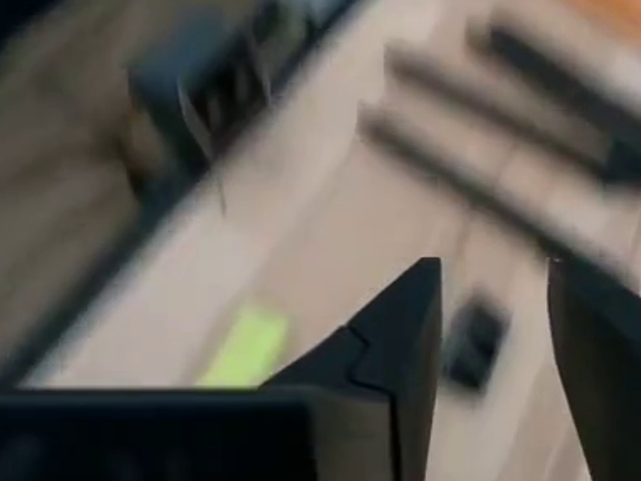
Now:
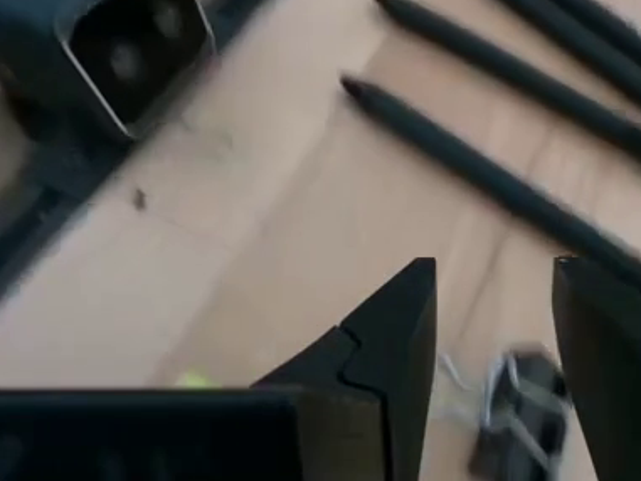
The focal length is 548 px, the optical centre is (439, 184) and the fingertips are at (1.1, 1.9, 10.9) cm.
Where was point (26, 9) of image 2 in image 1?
[159, 80]
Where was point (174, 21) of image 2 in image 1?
[245, 82]
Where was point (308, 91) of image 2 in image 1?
[335, 128]
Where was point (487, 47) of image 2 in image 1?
[469, 89]
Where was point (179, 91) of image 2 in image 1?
[242, 129]
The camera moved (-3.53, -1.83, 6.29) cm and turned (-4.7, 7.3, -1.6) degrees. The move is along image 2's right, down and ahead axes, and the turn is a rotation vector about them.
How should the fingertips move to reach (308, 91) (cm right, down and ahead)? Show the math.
Same point in image 1: (335, 128)
Lens distortion: small
Without the rotation = (335, 128) rotated by (4.7, -7.3, 1.6) degrees = (261, 75)
Shift in x = 261 - 308 = -47 px
Pixels from centre = 261 - 439 = -178 px
Depth = (focal length * move right - pixels from centre * move ahead) / shift = (548 * (-3.53) - (-178) * 6.29) / (-47) = (-1934.44 - (-1119.62)) / (-47) = -814.82 / (-47) = 17.3 cm
Right of the camera = (x - centre x) * depth / focal length = (308 - 439) * 17.3 / 548 = -4.1 cm
Down from the camera = (y - centre y) * depth / focal length = (91 - 184) * 17.3 / 548 = -2.9 cm
From the fingertips = (right, down, depth) - fingertips = (-4.1, -2.9, 17.3) - (1.1, 1.9, 10.9) = (-5.2, -4.8, 6.4) cm
Would the fingertips close on that exact spot? no
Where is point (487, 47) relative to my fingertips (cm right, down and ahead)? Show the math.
Same point in image 1: (469, 89)
Lens distortion: small
Without the rotation = (469, 89) rotated by (4.7, -7.3, 1.6) degrees = (402, 42)
Shift in x = 402 - 487 = -85 px
Pixels from centre = 402 - 439 = -37 px
Depth = (focal length * move right - pixels from centre * move ahead) / shift = (548 * (-3.53) - (-37) * 6.29) / (-85) = (-1934.44 - (-232.73)) / (-85) = -1701.71 / (-85) = 20.0 cm
Right of the camera = (x - centre x) * depth / focal length = (487 - 439) * 20.0 / 548 = 1.8 cm
Down from the camera = (y - centre y) * depth / focal length = (47 - 184) * 20.0 / 548 = -5.0 cm
From the fingertips = (right, down, depth) - fingertips = (1.8, -5.0, 20.0) - (1.1, 1.9, 10.9) = (0.7, -6.9, 9.1) cm
Would the fingertips close on that exact spot? no
